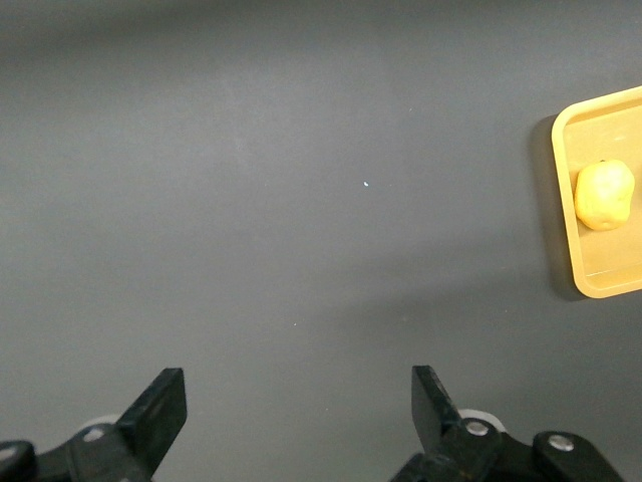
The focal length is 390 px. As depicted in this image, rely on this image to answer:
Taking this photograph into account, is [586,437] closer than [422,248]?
No

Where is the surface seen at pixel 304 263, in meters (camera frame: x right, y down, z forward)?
(-0.028, 0.026, 0.558)

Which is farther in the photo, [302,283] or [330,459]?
[330,459]

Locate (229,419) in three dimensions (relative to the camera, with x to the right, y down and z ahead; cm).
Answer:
(-14.7, 27.0, 60.1)

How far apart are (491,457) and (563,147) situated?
1.690 ft

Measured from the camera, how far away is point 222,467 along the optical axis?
2.018 ft

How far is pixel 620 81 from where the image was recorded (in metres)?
0.51

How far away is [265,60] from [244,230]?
0.23m

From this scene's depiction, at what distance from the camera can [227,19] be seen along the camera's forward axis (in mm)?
507

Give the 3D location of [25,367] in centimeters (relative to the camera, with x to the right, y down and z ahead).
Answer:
(-45.9, 18.7, 59.3)

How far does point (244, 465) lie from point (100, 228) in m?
0.42

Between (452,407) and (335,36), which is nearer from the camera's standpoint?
(452,407)

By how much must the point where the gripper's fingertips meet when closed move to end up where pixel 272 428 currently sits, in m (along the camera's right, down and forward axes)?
(-0.070, 0.222, 0.438)

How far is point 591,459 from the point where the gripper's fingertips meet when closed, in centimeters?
10.4

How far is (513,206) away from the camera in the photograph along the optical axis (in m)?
0.54

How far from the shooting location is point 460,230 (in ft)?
1.79

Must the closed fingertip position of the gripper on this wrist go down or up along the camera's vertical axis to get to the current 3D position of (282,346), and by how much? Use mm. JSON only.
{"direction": "down", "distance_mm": 89}

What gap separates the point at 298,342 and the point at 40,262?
1.301 feet

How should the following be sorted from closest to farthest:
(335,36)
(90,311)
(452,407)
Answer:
(452,407) < (335,36) < (90,311)

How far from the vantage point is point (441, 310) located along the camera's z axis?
56.6 centimetres

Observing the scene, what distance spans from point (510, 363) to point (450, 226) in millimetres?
228

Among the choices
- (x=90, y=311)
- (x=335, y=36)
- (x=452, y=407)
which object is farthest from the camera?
(x=90, y=311)

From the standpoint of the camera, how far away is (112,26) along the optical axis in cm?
51.1

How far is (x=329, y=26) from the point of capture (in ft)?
1.66

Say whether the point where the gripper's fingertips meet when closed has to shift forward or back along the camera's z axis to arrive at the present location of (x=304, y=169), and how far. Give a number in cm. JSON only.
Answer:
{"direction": "forward", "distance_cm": 37.2}

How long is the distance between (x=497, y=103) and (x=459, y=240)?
190 mm

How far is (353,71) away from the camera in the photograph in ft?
1.69
